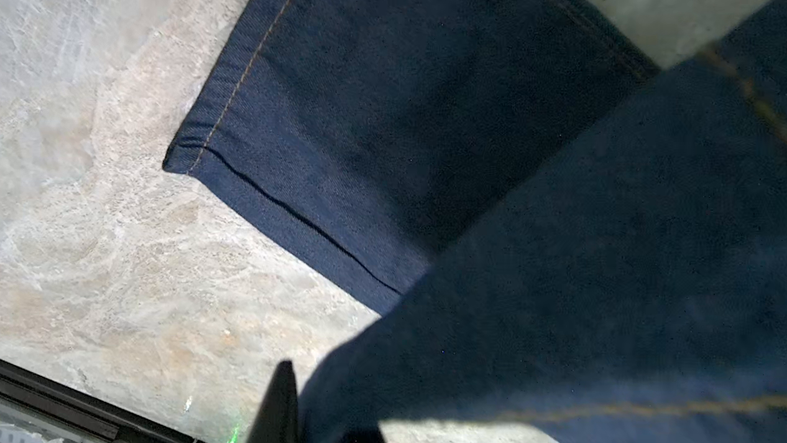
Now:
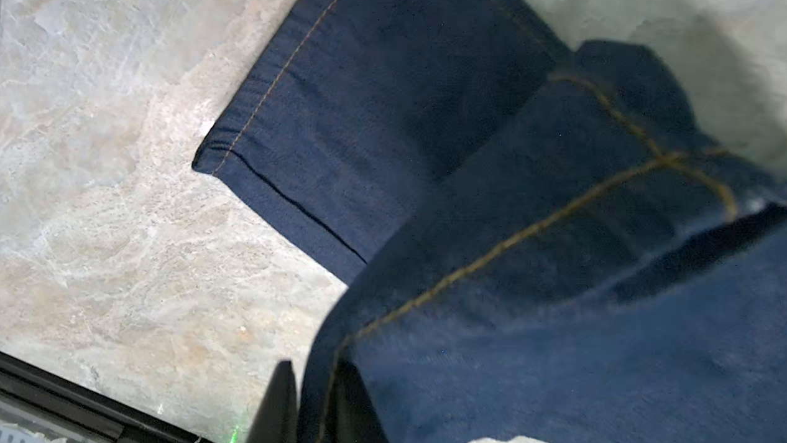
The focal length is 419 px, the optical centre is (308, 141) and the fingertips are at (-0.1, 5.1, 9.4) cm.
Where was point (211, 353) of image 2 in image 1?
[196, 357]
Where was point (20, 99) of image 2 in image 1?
out of view
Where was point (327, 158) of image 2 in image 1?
[314, 153]
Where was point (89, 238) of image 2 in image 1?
[56, 240]
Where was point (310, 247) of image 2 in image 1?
[301, 251]
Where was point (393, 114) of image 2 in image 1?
[388, 101]
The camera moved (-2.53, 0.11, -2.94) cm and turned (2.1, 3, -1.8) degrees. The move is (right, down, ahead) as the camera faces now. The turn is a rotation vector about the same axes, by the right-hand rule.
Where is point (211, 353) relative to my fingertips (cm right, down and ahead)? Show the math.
In image 1: (196, 357)
Lens distortion: small
With the camera's turn undone = (196, 357) rotated by (-2.1, -3, 1.8) degrees = (162, 376)
Shift in x = 162 - 211 = -49 px
Pixels from centre = 162 - 308 = -146 px
Depth = (focal length * move right - pixels from centre * move ahead) / shift = (419 * (-2.53) - (-146) * (-2.94)) / (-49) = (-1060.07 - 429.24) / (-49) = -1489.31 / (-49) = 30.4 cm
Right of the camera ~ -7.1 cm
Down from the camera ~ 14.4 cm
Offset = (right, down, depth) - fingertips = (-7.1, 14.4, 30.4) - (-0.1, 5.1, 9.4) = (-7.0, 9.3, 21.0) cm
Would closing now pinch that exact spot? no
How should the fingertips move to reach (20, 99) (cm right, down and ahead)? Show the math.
In image 1: out of view, so can't triangulate
Estimated depth ~ 23.3 cm
Right of the camera ~ -16.1 cm
Down from the camera ~ -2.2 cm
Offset = (right, down, depth) - fingertips = (-16.1, -2.2, 23.3) - (-0.1, 5.1, 9.4) = (-16.0, -7.3, 13.9) cm
Would closing now pinch that exact spot? no
